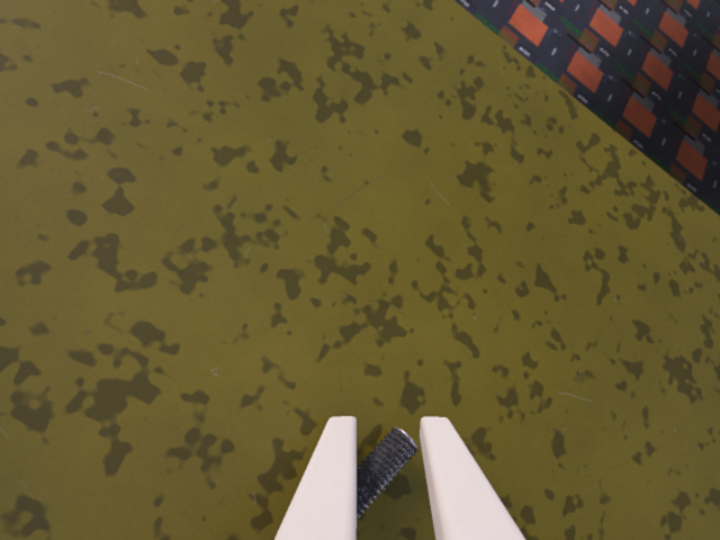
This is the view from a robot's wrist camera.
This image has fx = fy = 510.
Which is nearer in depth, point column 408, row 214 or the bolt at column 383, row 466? The bolt at column 383, row 466
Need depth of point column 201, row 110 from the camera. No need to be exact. 16 cm
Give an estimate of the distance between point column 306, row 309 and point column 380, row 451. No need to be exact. 5 cm
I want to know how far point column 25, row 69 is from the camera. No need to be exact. 14 cm
